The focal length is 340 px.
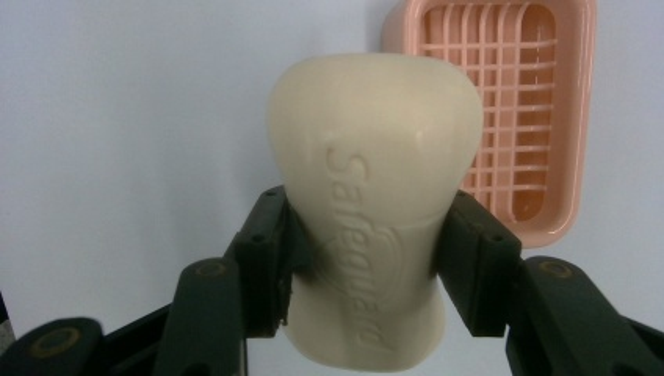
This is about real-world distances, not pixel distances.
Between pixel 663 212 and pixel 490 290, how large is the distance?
217 millimetres

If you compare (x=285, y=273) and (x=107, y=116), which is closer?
(x=285, y=273)

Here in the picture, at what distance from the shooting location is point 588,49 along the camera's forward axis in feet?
0.487

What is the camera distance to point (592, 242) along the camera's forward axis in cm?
21.0

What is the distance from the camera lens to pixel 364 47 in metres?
0.173

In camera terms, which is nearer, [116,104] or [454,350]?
[116,104]

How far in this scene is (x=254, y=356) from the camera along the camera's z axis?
0.208 m

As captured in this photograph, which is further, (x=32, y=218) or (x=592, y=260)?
(x=592, y=260)

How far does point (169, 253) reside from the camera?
189 millimetres

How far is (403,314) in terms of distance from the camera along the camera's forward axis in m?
0.089

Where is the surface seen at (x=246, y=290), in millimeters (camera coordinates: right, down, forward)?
(-18, 22, 72)

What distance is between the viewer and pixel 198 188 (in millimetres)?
182

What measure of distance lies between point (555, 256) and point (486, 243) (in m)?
0.176

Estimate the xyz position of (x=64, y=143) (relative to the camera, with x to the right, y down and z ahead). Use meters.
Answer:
(-0.136, -0.023, 0.172)

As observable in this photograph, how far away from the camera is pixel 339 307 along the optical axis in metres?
0.089

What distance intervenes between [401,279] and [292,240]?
29 mm

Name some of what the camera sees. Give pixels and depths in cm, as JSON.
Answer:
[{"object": "pink soap dish", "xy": [508, 110], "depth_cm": 16.3}]

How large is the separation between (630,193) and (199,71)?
25.6cm
